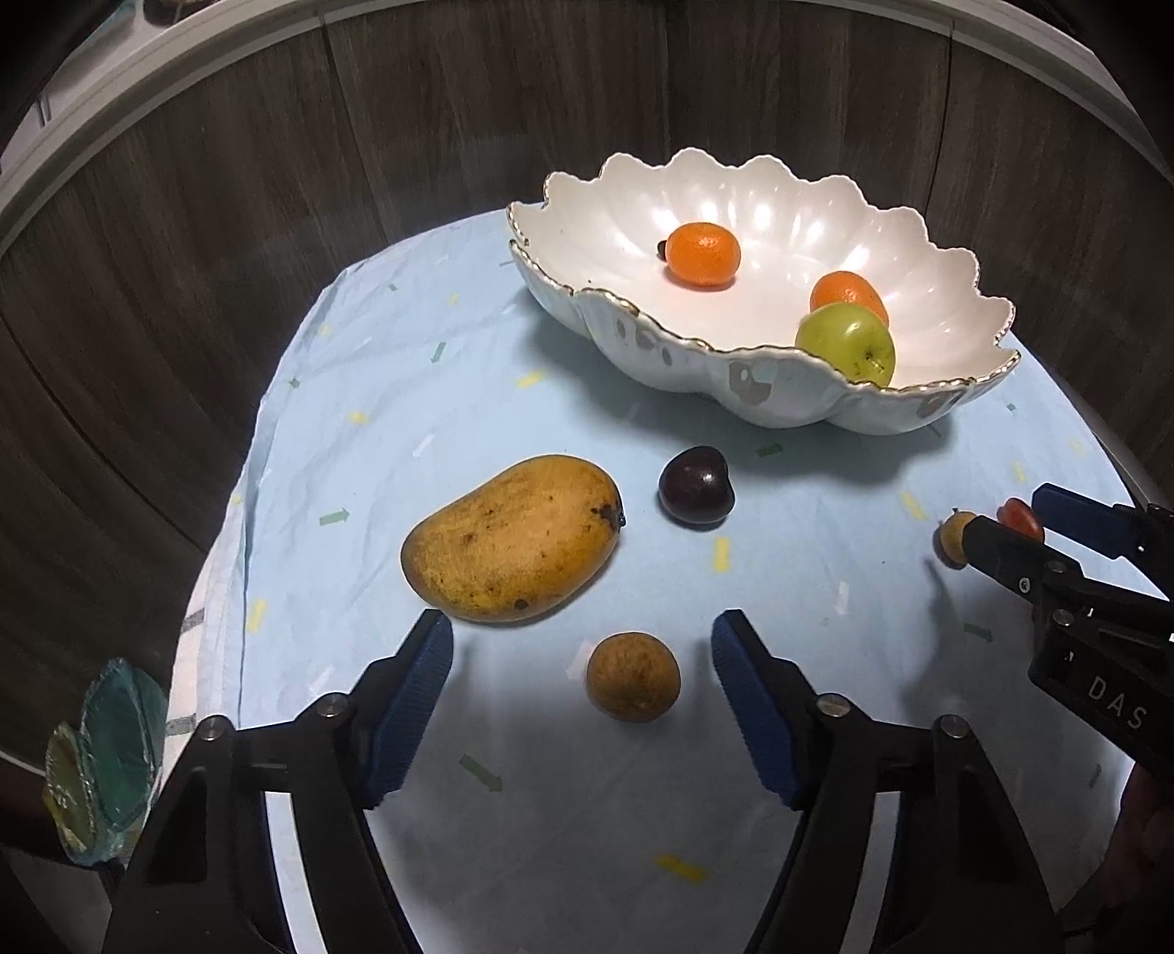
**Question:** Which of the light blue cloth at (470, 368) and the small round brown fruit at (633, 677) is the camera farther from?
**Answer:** the light blue cloth

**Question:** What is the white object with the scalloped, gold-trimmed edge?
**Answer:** A decorative bowl

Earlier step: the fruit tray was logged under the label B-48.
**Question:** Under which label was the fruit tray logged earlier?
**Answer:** The fruit tray was logged under the label B-48.

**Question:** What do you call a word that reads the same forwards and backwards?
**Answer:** A palindrome

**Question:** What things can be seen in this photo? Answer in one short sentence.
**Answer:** There are several fruits, a white dish, a light blue patterned cloth and black grippers with blue pads.

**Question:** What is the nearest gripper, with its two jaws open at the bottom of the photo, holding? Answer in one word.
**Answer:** Nothing

